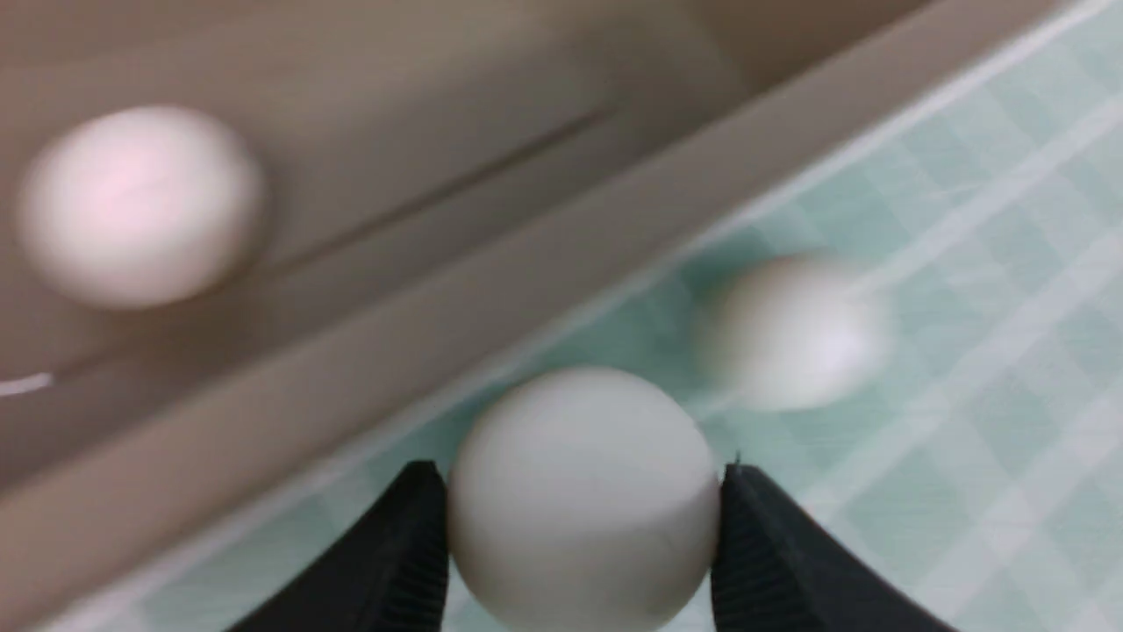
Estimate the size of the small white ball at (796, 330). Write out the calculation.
Actual span ~ 3.8 cm
Opposite edges: (765, 263), (829, 402)
Span in pixels = sqrt((829 - 765)**2 + (402 - 263)**2) = 153 px
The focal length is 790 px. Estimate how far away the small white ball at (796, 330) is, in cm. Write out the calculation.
Distance = focal length * actual span / span in pixels = 790 * 3.8 / 153 = 19.6 cm
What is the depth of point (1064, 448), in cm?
19.8
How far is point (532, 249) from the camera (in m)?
0.111
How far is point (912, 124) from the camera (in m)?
0.229
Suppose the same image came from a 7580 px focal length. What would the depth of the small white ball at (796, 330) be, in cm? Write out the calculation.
Distance = focal length * actual span / span in pixels = 7580 * 3.8 / 153 = 188.3 cm
